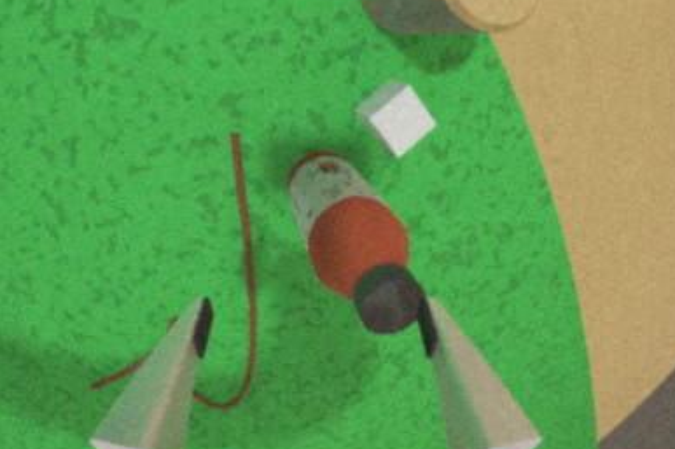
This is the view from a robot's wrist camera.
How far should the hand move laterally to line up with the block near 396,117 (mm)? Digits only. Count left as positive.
-55
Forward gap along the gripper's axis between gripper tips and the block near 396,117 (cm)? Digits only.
16.3
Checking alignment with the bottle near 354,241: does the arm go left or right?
right
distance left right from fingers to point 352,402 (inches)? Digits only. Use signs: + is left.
-1.6
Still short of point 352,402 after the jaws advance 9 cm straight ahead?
Yes.
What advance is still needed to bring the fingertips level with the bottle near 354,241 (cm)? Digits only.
6.1
